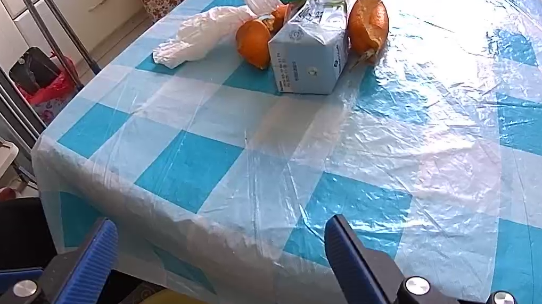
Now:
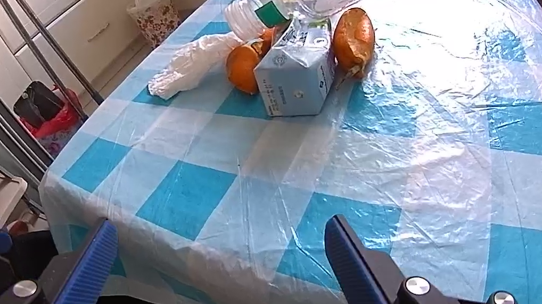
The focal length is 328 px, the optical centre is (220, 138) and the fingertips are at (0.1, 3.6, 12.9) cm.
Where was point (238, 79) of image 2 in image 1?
[249, 52]
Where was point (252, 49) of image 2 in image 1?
[264, 24]
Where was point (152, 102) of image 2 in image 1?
[156, 70]
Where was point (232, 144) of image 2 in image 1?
[240, 117]
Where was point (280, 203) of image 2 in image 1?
[289, 179]
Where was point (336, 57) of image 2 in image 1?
[350, 40]
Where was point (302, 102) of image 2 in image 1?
[314, 80]
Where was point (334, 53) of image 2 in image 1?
[349, 36]
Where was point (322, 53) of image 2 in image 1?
[339, 33]
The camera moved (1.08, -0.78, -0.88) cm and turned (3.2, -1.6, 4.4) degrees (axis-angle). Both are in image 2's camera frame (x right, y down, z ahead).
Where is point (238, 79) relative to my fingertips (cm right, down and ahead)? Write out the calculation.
Match in image 1: (249, 52)
Lens distortion: small
Without the rotation = (249, 52) rotated by (-3.2, 1.6, -4.4) degrees = (252, 69)
Parallax in x = 252 − 238 = 14 px
Pixels from centre = 252 − 220 = 32 px
Depth = (focal length × move right − pixels from centre × move ahead) ÷ parallax = (328 × 1.08 − 32 × (-0.88)) ÷ 14 = (354.24 − (-28.16)) ÷ 14 = 382.4 ÷ 14 = 27.3 cm
Right of the camera = (x − centre x) × depth ÷ focal length = (238 − 220) × 27.3 ÷ 328 = 1.5 cm
Down from the camera = (y − centre y) × depth ÷ focal length = (79 − 138) × 27.3 ÷ 328 = -4.9 cm
Offset = (right, down, depth) − fingertips = (1.5, -4.9, 27.3) − (0.1, 3.6, 12.9) = (1.4, -8.5, 14.4) cm
Would the fingertips close on that exact spot? no
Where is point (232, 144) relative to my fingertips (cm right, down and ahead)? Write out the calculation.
Match in image 1: (240, 117)
Lens distortion: small
Without the rotation = (240, 117) rotated by (-3.2, 1.6, -4.4) degrees = (248, 133)
Parallax in x = 248 − 232 = 16 px
Pixels from centre = 248 − 220 = 28 px
Depth = (focal length × move right − pixels from centre × move ahead) ÷ parallax = (328 × 1.08 − 28 × (-0.88)) ÷ 16 = (354.24 − (-24.64)) ÷ 16 = 378.88 ÷ 16 = 23.7 cm
Right of the camera = (x − centre x) × depth ÷ focal length = (232 − 220) × 23.7 ÷ 328 = 0.9 cm
Down from the camera = (y − centre y) × depth ÷ focal length = (144 − 138) × 23.7 ÷ 328 = 0.4 cm
Offset = (right, down, depth) − fingertips = (0.9, 0.4, 23.7) − (0.1, 3.6, 12.9) = (0.8, -3.2, 10.8) cm
Would the fingertips close on that exact spot? no
